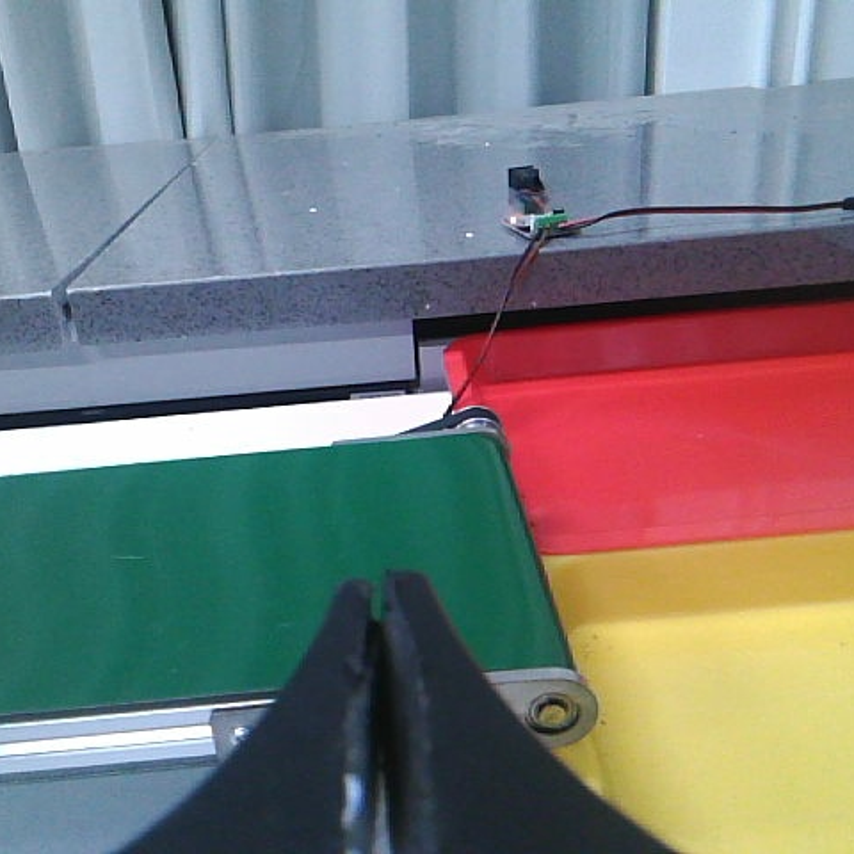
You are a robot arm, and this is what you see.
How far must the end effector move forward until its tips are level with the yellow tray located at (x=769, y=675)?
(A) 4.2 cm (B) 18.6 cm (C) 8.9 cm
(B) 18.6 cm

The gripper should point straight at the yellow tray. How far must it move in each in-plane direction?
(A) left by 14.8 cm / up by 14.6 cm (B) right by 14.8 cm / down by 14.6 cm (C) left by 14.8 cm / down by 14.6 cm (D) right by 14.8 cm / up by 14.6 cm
(B) right by 14.8 cm / down by 14.6 cm

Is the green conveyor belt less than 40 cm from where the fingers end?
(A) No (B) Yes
(B) Yes

